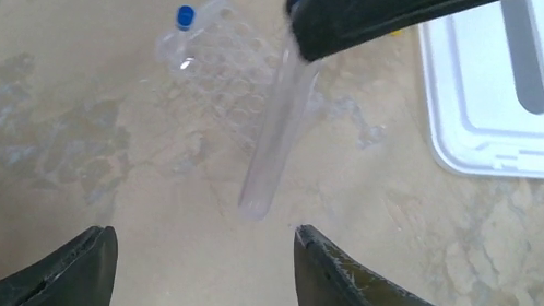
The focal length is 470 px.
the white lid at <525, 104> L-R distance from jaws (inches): right by 11.6
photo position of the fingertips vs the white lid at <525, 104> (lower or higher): lower
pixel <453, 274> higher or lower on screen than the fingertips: lower
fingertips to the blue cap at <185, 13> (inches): 9.0
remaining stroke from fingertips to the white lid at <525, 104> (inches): 10.2
